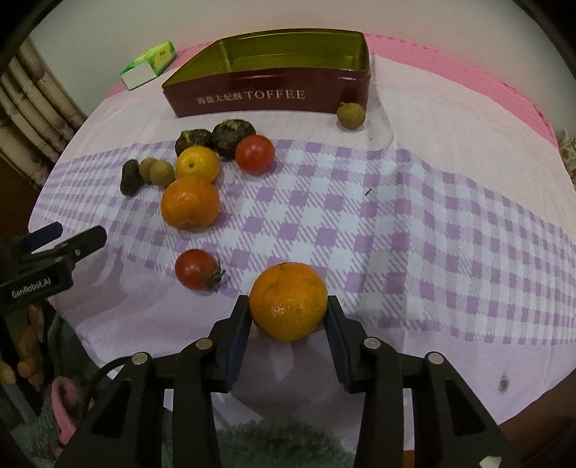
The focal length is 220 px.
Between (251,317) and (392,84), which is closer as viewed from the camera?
(251,317)

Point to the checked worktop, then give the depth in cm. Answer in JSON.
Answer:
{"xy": [395, 223], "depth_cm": 13.3}

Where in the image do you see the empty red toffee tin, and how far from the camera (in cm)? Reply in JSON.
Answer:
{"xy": [266, 98], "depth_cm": 18.9}

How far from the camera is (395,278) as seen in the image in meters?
0.118

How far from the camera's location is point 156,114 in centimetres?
24.6

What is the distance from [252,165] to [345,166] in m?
0.073

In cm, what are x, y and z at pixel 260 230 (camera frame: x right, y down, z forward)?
(-1.8, -1.0, 15.5)

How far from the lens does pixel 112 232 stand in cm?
17.7

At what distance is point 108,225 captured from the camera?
181 millimetres

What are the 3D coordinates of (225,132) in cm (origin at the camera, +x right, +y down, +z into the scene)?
(-5.2, -9.5, 16.5)

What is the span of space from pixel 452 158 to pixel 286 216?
0.172 meters

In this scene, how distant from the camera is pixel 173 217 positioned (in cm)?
13.2

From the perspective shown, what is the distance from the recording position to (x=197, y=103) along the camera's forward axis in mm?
203

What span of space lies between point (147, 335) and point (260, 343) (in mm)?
93

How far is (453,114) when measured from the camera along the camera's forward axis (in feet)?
0.591

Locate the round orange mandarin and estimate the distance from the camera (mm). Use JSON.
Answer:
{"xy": [288, 301], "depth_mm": 97}

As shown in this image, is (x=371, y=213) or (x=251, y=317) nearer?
(x=251, y=317)

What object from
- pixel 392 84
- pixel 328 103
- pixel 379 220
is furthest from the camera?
pixel 392 84

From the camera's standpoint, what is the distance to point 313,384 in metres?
0.114

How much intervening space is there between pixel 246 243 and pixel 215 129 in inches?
4.20
